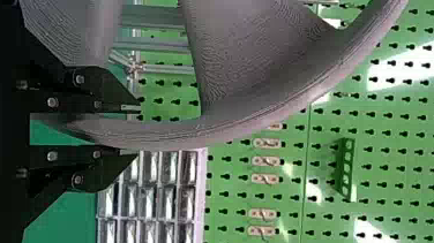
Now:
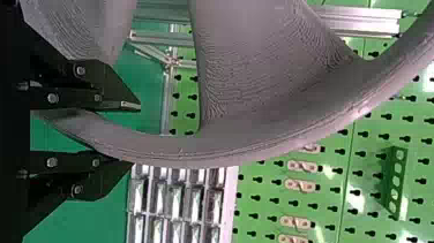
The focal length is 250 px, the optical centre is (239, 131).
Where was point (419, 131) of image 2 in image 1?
[363, 124]
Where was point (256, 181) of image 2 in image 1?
[224, 178]
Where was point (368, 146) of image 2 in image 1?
[322, 139]
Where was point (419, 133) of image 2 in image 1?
[363, 125]
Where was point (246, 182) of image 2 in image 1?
[214, 180]
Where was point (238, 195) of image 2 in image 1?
[207, 193]
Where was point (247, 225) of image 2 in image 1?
[218, 220]
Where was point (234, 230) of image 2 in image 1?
[206, 227]
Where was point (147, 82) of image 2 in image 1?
hidden
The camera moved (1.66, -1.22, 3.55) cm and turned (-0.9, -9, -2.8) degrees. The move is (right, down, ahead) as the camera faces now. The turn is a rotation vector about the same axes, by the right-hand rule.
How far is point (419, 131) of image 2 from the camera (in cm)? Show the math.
In image 1: (363, 124)
Lens distortion: small
With the camera's turn undone = (363, 124) rotated by (0.9, 9, 2.8) degrees = (417, 127)
Shift in y = 127 − 131 = -4 px, too small to triangulate
Depth ≈ 59.6 cm
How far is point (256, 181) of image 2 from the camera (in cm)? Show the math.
In image 1: (224, 178)
Lens distortion: small
With the camera's turn undone = (224, 178) rotated by (0.9, 9, 2.8) degrees = (261, 174)
Shift in y = 174 − 181 = -7 px, too small to triangulate
Depth ≈ 65.7 cm
